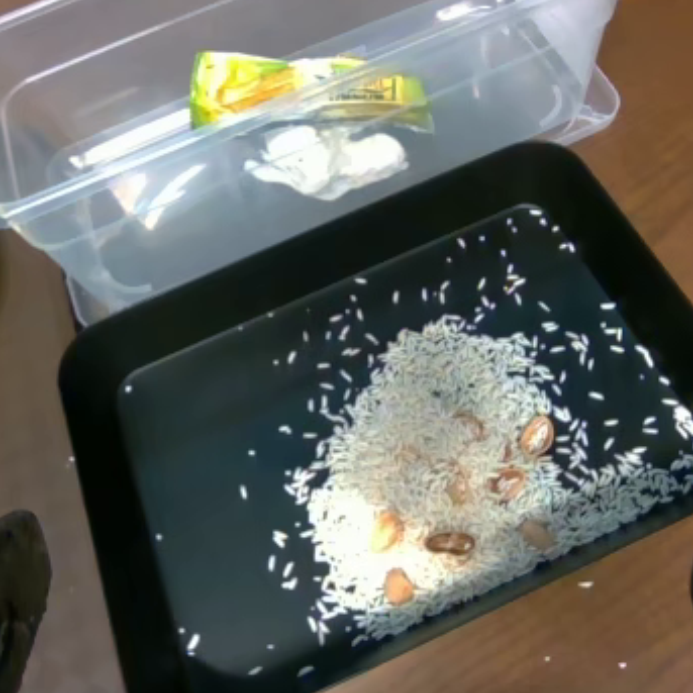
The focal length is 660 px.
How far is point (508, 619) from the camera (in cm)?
26.7
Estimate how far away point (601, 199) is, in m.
0.308
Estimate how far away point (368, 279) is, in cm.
34.2
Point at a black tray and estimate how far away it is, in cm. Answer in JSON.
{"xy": [180, 384], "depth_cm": 33.0}
